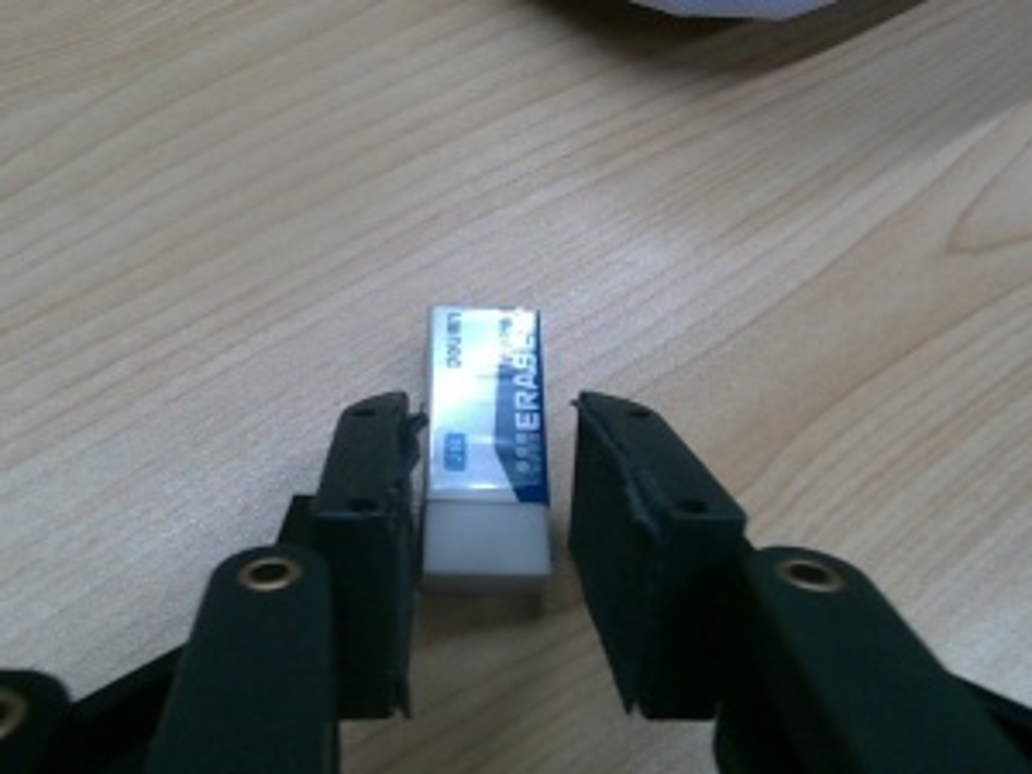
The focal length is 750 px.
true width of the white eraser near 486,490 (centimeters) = 1.5
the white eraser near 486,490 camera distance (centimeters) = 9.1
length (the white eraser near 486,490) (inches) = 1.4
